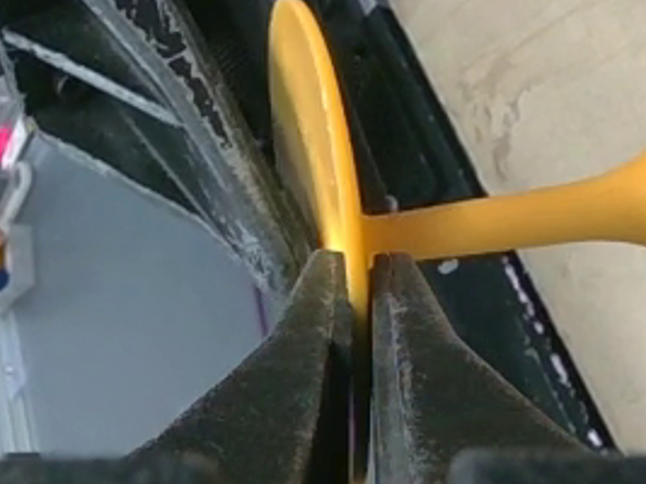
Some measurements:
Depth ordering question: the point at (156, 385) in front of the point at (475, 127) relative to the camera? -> no
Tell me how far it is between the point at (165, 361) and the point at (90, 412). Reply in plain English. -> The distance is about 12.1cm.
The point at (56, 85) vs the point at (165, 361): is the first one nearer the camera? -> yes
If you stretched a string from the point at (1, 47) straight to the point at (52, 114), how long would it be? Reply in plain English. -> About 1.6cm.
